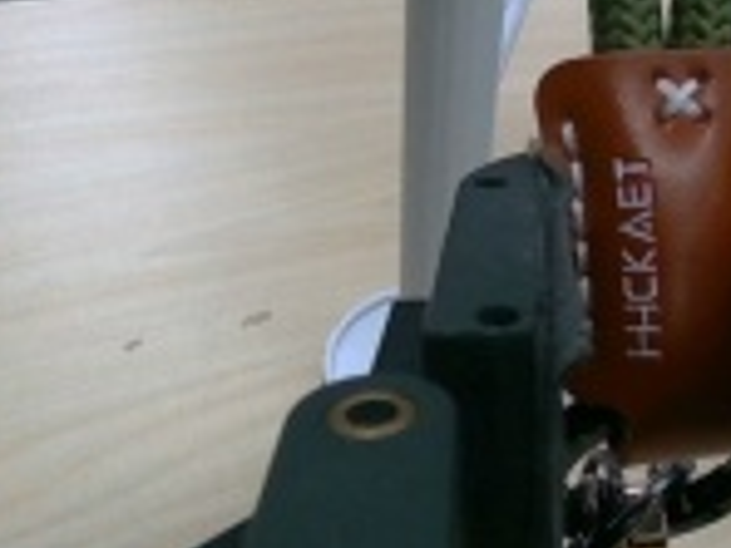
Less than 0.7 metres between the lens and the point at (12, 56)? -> yes
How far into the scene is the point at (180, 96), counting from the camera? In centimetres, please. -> 40.1 centimetres
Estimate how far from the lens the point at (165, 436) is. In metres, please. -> 0.289 metres
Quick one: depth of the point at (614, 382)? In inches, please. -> 3.4 inches
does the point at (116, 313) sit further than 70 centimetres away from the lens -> no
